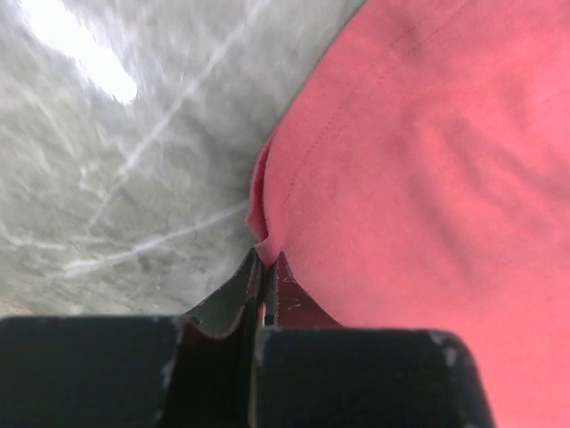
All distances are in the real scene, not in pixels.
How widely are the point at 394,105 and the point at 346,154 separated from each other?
0.025 m

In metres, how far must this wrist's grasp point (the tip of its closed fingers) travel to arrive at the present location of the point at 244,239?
0.014

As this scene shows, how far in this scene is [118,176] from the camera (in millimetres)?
129

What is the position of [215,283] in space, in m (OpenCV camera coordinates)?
(-0.031, 0.031, 0.162)

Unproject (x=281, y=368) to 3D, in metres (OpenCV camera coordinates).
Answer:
(0.000, 0.014, 0.031)

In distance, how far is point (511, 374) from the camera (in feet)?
0.710

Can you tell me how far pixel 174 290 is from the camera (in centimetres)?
15.9

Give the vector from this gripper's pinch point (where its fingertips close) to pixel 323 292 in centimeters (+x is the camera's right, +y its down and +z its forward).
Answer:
(2.5, 1.9, 2.0)

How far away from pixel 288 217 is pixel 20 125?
0.100 m

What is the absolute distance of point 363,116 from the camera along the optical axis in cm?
13.2

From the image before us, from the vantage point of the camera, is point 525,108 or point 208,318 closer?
point 208,318

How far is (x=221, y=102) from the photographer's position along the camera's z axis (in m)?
0.123

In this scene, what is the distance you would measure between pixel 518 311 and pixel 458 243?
7.1cm

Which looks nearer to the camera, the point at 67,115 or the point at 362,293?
the point at 67,115

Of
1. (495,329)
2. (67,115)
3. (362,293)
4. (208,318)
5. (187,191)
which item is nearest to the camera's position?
(208,318)

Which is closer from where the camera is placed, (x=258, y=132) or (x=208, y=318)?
(x=208, y=318)

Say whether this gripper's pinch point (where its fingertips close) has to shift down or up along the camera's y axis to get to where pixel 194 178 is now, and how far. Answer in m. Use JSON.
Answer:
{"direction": "up", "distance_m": 0.032}

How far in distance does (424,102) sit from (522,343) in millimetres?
167

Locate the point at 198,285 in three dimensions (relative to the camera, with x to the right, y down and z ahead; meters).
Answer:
(-0.039, 0.032, 0.160)

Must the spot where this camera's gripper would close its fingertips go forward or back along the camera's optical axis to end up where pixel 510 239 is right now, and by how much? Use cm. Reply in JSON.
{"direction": "forward", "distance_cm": 2.2}

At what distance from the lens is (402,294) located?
0.177 m

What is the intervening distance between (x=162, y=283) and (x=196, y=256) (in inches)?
0.82

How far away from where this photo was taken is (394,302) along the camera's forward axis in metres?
0.179

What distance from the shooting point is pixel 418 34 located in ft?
0.398

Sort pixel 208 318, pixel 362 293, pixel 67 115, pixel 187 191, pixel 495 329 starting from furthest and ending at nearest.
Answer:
1. pixel 495 329
2. pixel 362 293
3. pixel 187 191
4. pixel 67 115
5. pixel 208 318

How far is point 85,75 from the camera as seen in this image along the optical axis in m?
0.111

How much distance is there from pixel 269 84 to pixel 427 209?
8.8cm
